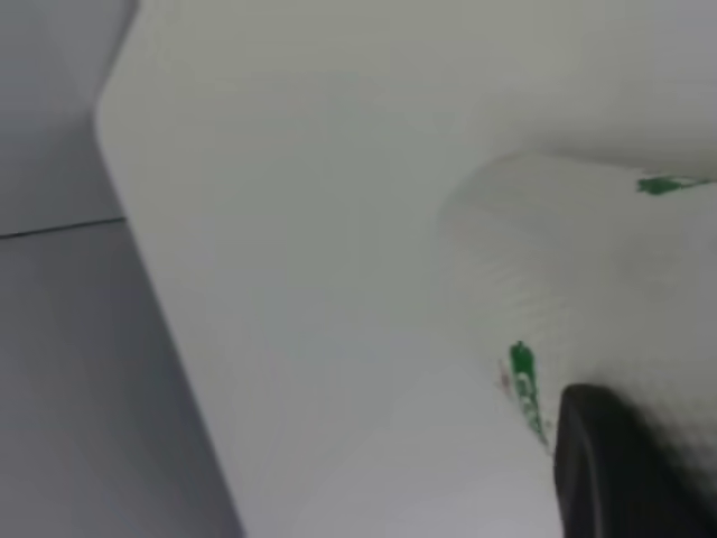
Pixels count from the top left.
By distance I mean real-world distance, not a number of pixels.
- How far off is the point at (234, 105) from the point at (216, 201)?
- 0.058 m
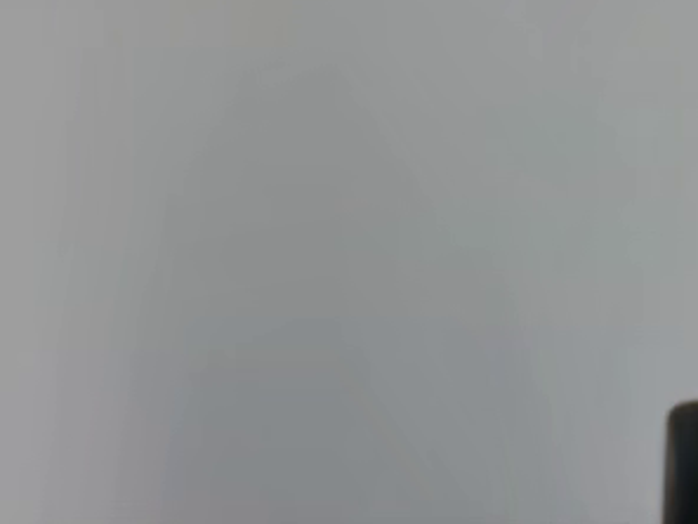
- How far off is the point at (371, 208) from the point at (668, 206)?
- 0.104 m
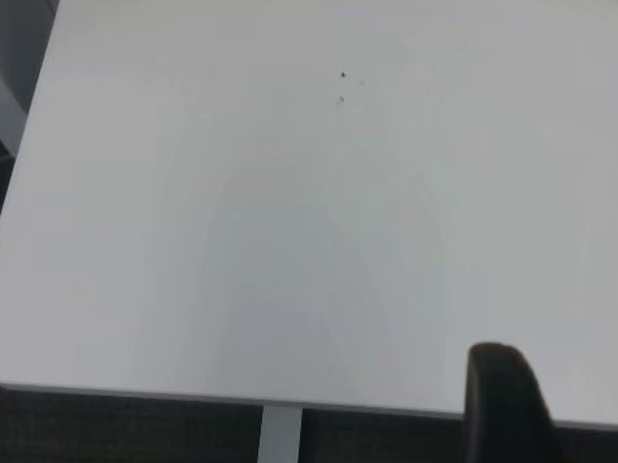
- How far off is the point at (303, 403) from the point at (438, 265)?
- 0.118 m
